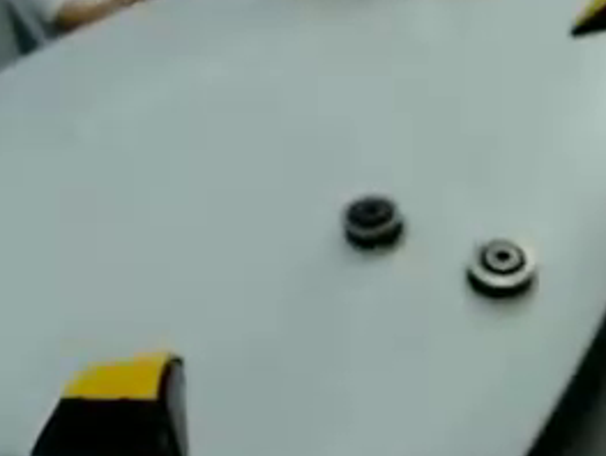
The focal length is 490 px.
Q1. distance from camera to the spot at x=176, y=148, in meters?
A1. Approximately 0.51 m.

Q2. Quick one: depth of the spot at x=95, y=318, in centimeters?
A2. Depth: 35 cm.

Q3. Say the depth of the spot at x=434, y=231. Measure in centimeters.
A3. It's about 34 cm away.

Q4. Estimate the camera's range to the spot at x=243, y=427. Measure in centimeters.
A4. The camera is 26 cm from the spot at x=243, y=427.

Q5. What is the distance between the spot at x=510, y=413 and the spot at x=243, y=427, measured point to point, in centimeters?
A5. 15 cm or so.

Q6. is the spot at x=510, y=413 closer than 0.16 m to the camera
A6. No.

